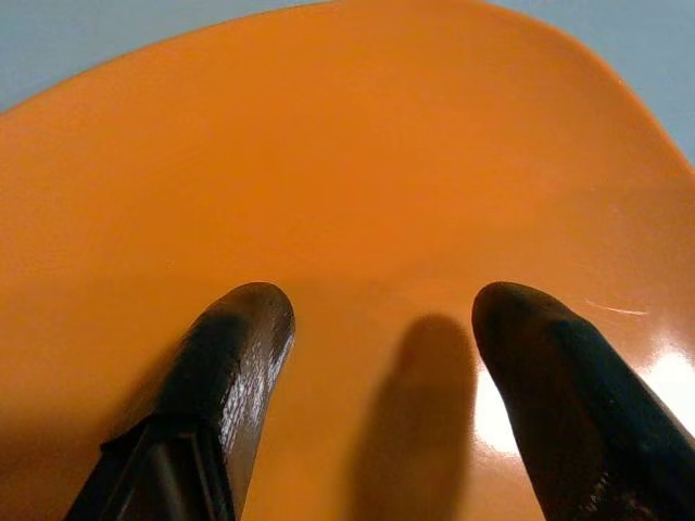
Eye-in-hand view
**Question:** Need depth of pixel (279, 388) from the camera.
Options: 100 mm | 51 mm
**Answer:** 100 mm

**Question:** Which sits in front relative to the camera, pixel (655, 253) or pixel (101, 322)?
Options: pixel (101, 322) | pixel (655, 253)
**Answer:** pixel (101, 322)

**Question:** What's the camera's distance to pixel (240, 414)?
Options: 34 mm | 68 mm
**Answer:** 68 mm

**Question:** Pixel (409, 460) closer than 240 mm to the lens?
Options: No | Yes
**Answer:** Yes

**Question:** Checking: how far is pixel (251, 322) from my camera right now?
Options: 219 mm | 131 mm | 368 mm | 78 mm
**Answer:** 78 mm

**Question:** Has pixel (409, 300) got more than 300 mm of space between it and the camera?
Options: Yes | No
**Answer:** No

